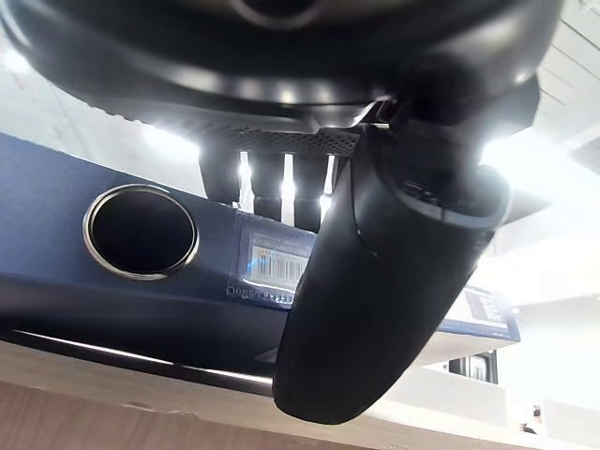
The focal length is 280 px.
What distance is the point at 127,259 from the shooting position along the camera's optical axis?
0.09 m

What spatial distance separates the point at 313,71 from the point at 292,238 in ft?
0.23

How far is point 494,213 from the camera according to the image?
0.152 ft

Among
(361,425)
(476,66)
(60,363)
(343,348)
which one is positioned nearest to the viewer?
(476,66)

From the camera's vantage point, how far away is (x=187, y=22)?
0.04 metres

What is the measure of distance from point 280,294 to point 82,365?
0.11 metres

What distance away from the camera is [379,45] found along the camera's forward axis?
41 mm

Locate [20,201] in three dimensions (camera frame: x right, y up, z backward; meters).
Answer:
(-0.086, 0.011, -0.082)

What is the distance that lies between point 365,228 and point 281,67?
0.095 ft

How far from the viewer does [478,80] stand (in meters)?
0.04

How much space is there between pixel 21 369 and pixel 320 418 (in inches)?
5.72

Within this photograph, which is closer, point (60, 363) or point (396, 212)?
point (396, 212)

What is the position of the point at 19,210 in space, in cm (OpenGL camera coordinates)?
(-8.5, 0.8, -8.1)

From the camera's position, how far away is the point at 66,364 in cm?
12.8

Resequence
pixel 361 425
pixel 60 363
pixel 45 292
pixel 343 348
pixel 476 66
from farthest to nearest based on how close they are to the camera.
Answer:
pixel 361 425
pixel 60 363
pixel 45 292
pixel 343 348
pixel 476 66

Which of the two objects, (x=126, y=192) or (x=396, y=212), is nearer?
(x=396, y=212)

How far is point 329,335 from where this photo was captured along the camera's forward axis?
0.205 feet

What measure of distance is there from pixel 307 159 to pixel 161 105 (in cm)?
6.5

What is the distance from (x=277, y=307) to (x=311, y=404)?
3.1cm

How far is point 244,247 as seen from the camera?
0.10 m

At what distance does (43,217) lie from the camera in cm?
8.2

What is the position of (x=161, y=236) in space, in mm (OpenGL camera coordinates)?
(-50, 1, -93)

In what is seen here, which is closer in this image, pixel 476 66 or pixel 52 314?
pixel 476 66
